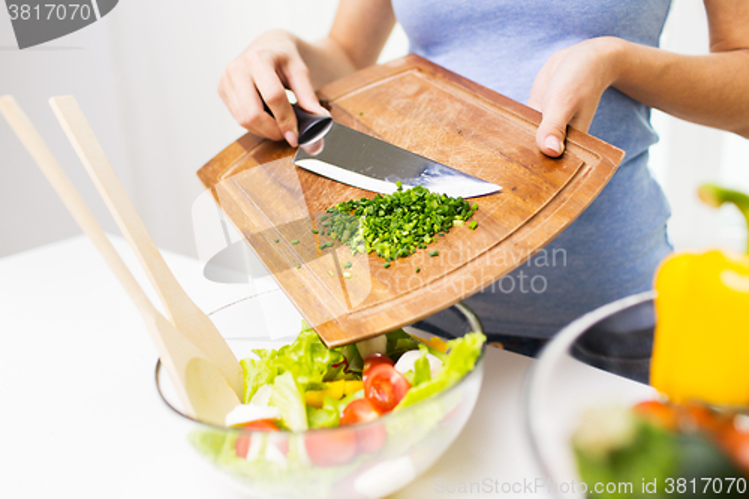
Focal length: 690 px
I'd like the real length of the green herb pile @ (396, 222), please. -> 0.144 metres
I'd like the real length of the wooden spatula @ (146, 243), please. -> 0.264 metres
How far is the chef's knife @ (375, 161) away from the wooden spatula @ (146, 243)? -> 0.291 metres
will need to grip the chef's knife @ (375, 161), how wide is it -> 0.053 metres
